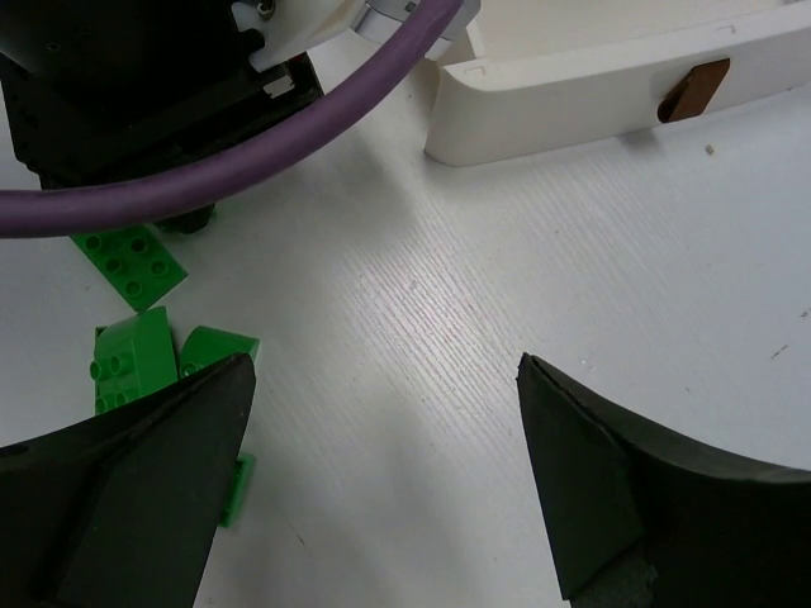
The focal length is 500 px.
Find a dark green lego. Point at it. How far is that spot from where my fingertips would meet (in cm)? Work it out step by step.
Where the fingertips would meet: pixel (384, 366), depth ≈ 14.9 cm
Dark green lego: pixel (131, 259), depth ≈ 25.3 cm
Forward = object depth − fingertip depth = 25.3 − 14.9 = 10.4 cm
Right of the fingertips ≈ -13.5 cm
Down from the fingertips ≈ -4.4 cm
Straight-line distance = √(forward² + right² + down²) = √(10.4² + (-13.5)² + (-4.4)²) = 17.6 cm
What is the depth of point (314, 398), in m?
0.259
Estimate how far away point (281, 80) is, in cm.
15.3
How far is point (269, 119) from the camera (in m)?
0.169
